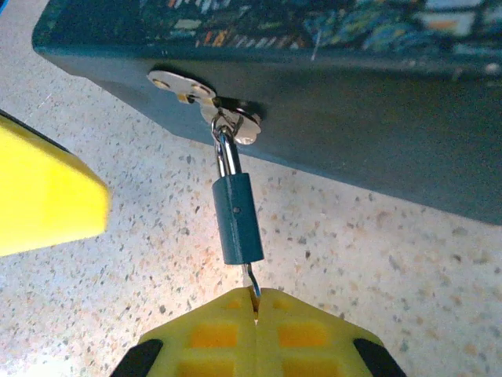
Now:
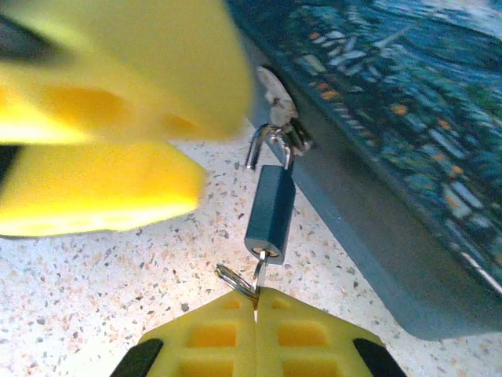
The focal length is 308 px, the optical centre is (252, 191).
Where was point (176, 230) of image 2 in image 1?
[148, 238]
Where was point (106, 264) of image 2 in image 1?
[101, 283]
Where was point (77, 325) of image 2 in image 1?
[89, 340]
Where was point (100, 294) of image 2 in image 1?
[100, 311]
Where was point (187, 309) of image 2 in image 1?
[164, 310]
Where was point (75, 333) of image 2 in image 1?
[88, 347]
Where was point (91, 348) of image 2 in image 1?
[100, 358]
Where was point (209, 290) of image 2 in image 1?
[179, 289]
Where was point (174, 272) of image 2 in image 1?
[151, 277]
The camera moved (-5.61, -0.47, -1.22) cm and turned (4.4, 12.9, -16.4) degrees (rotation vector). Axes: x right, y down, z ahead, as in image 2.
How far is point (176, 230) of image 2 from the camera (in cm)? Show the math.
In image 1: (148, 238)
Lens distortion: small
Corrected for the turn = (148, 238) rotated by (-4.4, -12.9, 16.4) degrees = (47, 223)
Shift in x = 47 - 176 = -129 px
Pixels from centre = 47 - 252 = -205 px
Depth = (focal length · move right - pixels from centre · move ahead) / shift = (308 · (-5.61) - (-205) · (-1.22)) / (-129) = (-1727.88 - 250.1) / (-129) = -1977.98 / (-129) = 15.3 cm
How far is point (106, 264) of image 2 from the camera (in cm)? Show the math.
In image 1: (101, 283)
Lens distortion: small
Corrected for the turn = (101, 283) rotated by (-4.4, -12.9, 16.4) degrees = (-31, 260)
Shift in x = -31 - 106 = -137 px
Pixels from centre = -31 - 252 = -283 px
Depth = (focal length · move right - pixels from centre · move ahead) / shift = (308 · (-5.61) - (-283) · (-1.22)) / (-137) = (-1727.88 - 345.26) / (-137) = -2073.14 / (-137) = 15.1 cm
